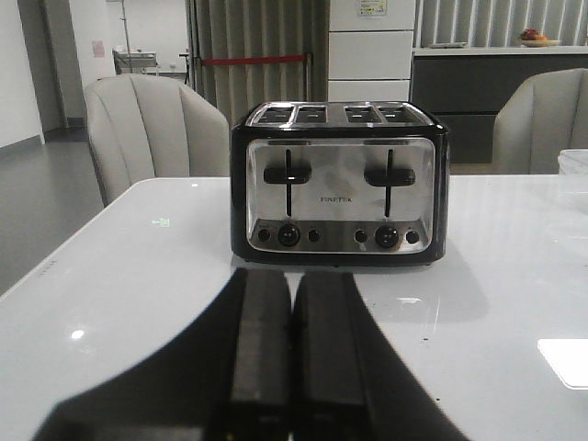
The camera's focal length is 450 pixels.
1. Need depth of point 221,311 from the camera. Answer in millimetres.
About 96 millimetres.
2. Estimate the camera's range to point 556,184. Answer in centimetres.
About 86.7 centimetres.
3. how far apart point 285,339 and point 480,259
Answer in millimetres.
About 547 millimetres.
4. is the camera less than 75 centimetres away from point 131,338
Yes.
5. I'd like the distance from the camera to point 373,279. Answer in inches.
About 21.0 inches.
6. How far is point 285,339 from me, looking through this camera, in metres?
About 0.089 metres.
